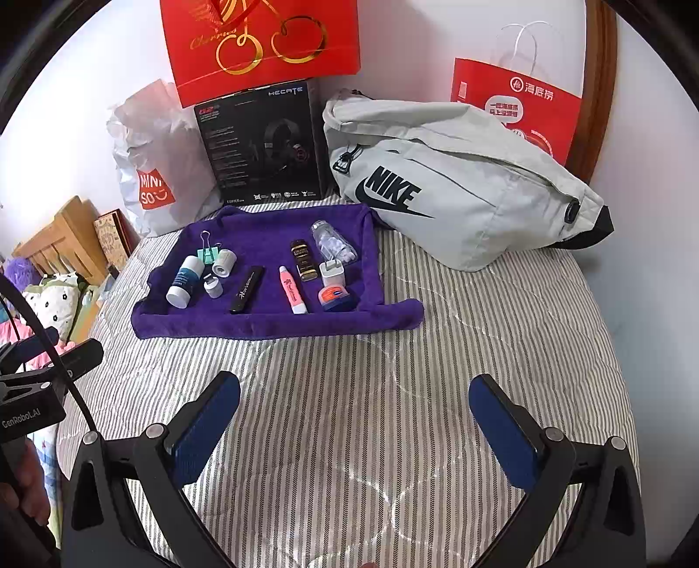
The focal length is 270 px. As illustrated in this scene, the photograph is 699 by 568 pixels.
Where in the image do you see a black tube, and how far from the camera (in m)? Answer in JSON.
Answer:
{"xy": [246, 289], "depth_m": 0.333}

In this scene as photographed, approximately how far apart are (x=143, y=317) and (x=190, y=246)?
16.5cm

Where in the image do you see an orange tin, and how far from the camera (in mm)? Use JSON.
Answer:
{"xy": [333, 295], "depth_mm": 309}

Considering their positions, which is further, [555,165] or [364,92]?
[364,92]

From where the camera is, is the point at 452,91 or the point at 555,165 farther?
the point at 452,91

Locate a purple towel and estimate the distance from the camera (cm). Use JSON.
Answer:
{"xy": [271, 326], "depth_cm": 28.4}

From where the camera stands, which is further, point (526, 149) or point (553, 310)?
point (553, 310)

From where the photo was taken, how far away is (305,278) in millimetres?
347

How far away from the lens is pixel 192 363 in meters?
0.29

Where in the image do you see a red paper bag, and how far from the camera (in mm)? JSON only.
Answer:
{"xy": [516, 104], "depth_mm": 287}

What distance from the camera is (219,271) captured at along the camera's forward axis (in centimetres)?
35.8

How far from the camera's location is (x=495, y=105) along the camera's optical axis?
0.970 feet

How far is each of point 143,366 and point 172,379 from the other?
0.07m

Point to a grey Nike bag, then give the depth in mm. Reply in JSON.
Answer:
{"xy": [459, 184], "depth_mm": 278}

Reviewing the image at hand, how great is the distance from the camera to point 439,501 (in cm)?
18.5

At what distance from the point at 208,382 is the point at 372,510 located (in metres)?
0.23

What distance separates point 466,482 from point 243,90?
0.59 meters

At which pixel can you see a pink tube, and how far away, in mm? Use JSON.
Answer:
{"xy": [292, 290], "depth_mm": 327}

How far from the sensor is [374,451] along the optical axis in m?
0.22

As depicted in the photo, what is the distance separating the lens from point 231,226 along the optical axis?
0.41 m

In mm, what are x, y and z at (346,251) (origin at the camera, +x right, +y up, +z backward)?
(-12, 60, -349)

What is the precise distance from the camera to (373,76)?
1.180 feet

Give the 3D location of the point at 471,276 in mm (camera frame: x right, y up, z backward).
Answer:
(163, 29, -353)
